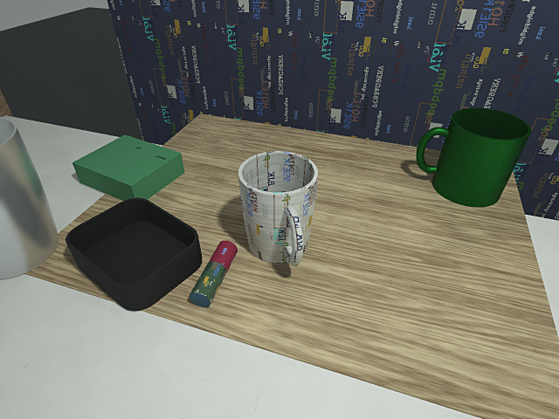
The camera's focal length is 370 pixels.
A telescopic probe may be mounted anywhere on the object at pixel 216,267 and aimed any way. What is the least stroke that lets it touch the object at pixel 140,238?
1.2 cm
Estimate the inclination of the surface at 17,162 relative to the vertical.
1 deg
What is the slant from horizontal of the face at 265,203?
89 deg
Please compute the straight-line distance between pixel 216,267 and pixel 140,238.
11.1 cm
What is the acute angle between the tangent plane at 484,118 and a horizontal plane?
90 deg
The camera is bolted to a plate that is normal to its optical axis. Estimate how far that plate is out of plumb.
39 deg
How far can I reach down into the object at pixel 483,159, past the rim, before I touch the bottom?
9.0 cm
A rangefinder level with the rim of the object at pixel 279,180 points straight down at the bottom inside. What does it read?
8.7 cm
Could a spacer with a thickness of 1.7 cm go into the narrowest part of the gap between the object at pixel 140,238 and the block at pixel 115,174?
Yes
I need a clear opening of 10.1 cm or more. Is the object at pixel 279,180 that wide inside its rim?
No
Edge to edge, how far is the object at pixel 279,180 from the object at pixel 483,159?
17.4 cm
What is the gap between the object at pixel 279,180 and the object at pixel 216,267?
1.4 cm
